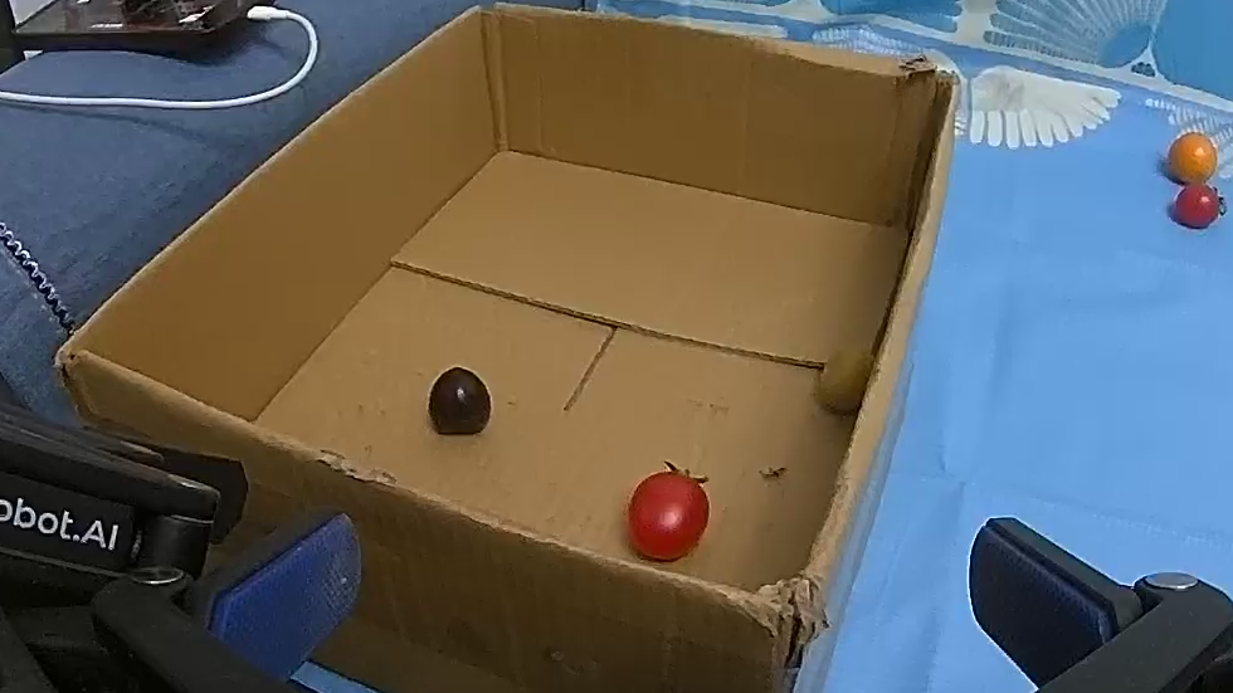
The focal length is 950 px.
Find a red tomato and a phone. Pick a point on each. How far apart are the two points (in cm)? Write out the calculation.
Red tomato: pixel (669, 515), depth ~ 34.2 cm
Phone: pixel (154, 14), depth ~ 44.7 cm
Gap in the image plane ~ 36.8 cm
Depth gap = 44.7 - 34.2 = 10.5 cm
Total distance = sqrt(gap in the image plane**2 + depth gap**2) = sqrt(36.8**2 + 10.5**2) = 38.3 cm
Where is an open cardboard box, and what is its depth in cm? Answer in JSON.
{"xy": [474, 565], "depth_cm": 25.6}
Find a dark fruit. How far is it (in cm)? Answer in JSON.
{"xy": [462, 401], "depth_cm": 39.6}
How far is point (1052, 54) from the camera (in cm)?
72.4
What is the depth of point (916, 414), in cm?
45.2
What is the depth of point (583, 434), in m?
0.412
